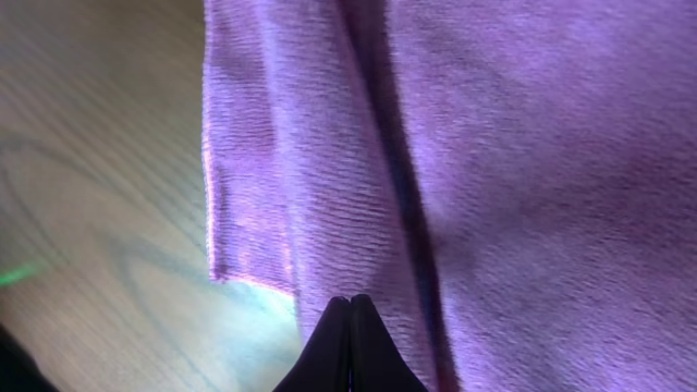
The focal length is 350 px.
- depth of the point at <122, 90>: 17 cm
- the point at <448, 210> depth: 13 cm
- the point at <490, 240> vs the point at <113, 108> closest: the point at <490, 240>
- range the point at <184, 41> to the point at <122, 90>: 5 cm
